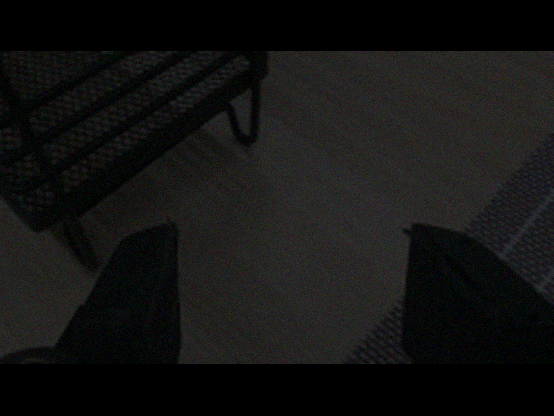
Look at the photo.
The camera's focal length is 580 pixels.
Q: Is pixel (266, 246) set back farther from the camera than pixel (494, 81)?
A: No
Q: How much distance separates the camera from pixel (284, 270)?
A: ~0.159 m
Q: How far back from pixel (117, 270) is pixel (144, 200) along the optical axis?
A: ~0.091 m
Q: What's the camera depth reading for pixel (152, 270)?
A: ~0.081 m
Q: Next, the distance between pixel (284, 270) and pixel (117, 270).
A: ~0.082 m
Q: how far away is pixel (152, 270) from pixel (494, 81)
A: ~0.162 m
